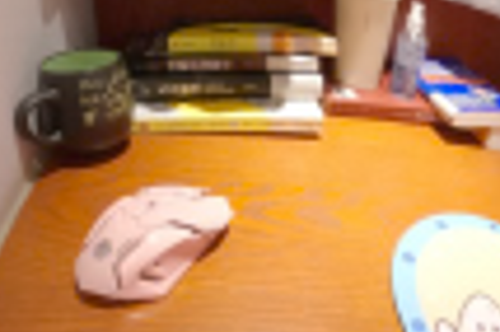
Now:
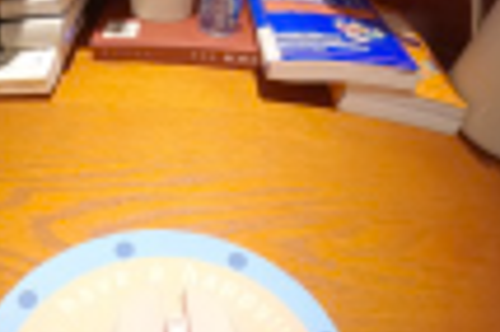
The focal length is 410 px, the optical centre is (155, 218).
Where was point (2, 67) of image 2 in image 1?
[277, 110]
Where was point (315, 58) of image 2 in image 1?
[475, 111]
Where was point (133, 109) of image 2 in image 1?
[382, 147]
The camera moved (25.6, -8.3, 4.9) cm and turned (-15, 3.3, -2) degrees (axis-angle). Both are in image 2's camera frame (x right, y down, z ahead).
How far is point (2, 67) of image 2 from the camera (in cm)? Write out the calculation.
Match in image 1: (277, 110)
Lens distortion: too large to triangulate
Depth by eye ≈ 33.6 cm
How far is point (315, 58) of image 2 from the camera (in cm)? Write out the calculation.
Match in image 1: (475, 111)
Lens distortion: too large to triangulate
Depth by eye ≈ 30.7 cm
